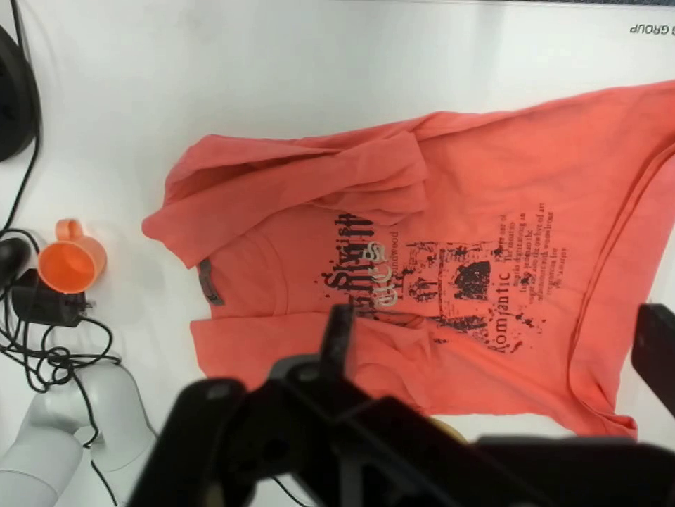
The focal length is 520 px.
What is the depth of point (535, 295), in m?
0.54
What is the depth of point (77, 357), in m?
0.63
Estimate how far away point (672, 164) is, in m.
0.45
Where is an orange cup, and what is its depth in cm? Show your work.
Position in the image: (73, 258)
Edge pixels: (55, 289), (85, 236)
Apparent span = sqrt((85 - 55)^2 + (289 - 236)^2) = 61 px
True span: about 6.3 cm
Depth = focal length * true span / apparent span = 520 * 6.3 / 61 = 53.7 cm
